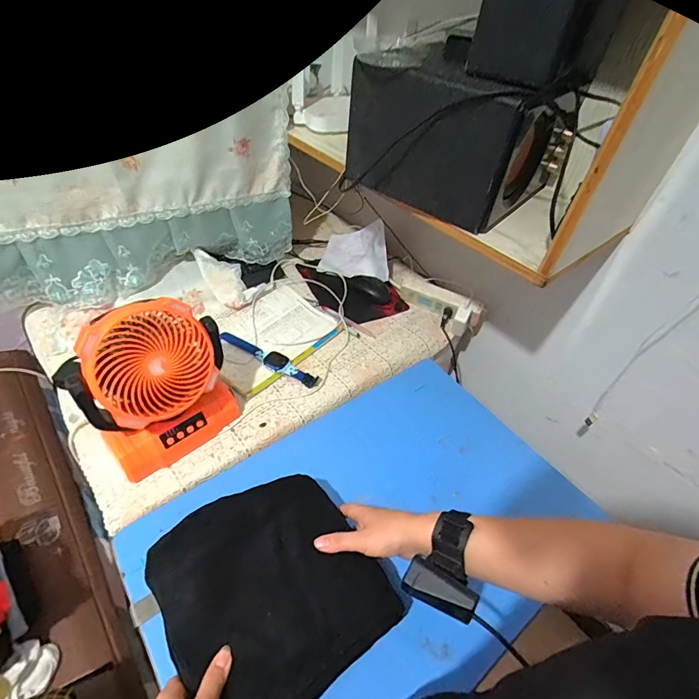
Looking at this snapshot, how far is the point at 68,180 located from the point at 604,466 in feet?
3.923

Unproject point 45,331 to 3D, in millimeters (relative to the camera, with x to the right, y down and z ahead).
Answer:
(-601, -35, 798)

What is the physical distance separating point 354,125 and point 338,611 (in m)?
0.636

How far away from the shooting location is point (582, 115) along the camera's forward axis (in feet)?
2.074

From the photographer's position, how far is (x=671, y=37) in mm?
336

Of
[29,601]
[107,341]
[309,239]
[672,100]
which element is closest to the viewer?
[107,341]

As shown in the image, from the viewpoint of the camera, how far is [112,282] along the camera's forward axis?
2.637 ft

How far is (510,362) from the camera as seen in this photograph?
0.976 metres

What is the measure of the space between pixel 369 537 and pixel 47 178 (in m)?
0.756

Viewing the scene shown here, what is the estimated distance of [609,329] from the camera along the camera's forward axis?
83.0cm

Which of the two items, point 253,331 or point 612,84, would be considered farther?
point 253,331

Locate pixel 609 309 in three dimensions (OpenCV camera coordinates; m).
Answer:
(0.516, -0.080, 0.801)

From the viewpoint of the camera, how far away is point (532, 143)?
0.584 metres

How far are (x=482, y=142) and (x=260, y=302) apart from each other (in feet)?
1.804

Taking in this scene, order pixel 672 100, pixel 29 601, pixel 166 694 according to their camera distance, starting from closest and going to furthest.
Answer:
pixel 166 694 < pixel 672 100 < pixel 29 601

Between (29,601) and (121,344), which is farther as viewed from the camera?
(29,601)

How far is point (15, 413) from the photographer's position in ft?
3.363

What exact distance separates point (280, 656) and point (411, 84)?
2.216ft

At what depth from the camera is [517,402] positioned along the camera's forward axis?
1016 mm

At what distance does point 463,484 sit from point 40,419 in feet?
3.401

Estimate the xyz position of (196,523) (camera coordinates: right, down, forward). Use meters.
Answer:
(-0.176, 0.200, 0.464)

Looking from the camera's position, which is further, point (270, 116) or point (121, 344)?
point (270, 116)

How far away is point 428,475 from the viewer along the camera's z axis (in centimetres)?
64.4
